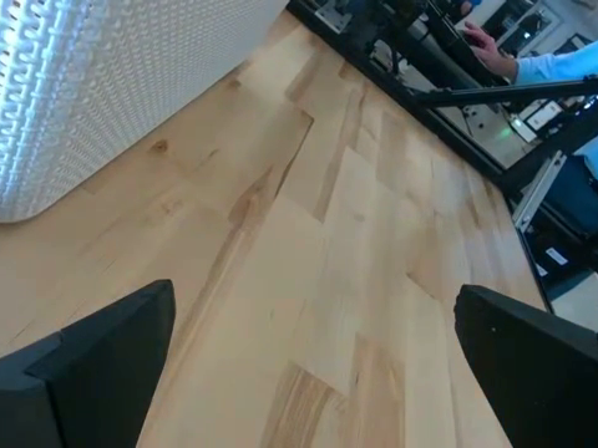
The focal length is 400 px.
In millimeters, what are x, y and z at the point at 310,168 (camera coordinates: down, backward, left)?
(-51, -376, -10)

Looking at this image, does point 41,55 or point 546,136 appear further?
point 546,136

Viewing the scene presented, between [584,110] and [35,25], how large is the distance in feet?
2.469

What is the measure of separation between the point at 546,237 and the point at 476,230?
347 mm

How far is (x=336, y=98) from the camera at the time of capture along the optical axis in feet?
1.738

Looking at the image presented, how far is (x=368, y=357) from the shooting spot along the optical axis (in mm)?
259

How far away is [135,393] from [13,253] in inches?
5.38

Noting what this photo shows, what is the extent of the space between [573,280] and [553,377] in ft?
2.794

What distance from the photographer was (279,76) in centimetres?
46.6

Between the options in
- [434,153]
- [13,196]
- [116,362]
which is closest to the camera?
[116,362]

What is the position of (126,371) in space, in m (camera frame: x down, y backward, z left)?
(0.029, -0.077, 0.034)

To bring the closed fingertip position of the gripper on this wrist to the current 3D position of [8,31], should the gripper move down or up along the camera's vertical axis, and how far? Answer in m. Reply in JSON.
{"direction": "up", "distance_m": 0.075}

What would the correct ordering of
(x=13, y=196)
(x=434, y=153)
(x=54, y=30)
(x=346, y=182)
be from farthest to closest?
(x=434, y=153) → (x=346, y=182) → (x=13, y=196) → (x=54, y=30)

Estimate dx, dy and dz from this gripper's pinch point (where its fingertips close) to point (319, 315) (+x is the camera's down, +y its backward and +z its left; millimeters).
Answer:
(38, -149, -8)

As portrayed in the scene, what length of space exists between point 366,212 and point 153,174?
0.670ft

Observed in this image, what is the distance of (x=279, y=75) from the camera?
0.469m

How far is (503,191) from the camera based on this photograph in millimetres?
724

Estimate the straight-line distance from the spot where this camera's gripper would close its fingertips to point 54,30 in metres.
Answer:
0.105

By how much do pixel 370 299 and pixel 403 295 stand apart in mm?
42

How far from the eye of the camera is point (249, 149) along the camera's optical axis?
33.8 cm

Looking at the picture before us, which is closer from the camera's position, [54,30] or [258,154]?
[54,30]

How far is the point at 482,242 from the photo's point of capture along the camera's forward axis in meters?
0.518

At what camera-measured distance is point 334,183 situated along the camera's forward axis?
15.10 inches

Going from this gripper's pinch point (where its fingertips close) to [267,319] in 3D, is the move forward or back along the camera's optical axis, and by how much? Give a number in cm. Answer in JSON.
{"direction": "forward", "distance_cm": 12.7}

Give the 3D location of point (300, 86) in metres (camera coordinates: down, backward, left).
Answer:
(-0.165, -0.486, -0.001)

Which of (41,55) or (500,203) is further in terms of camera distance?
(500,203)

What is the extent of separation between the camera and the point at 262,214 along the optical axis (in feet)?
0.963
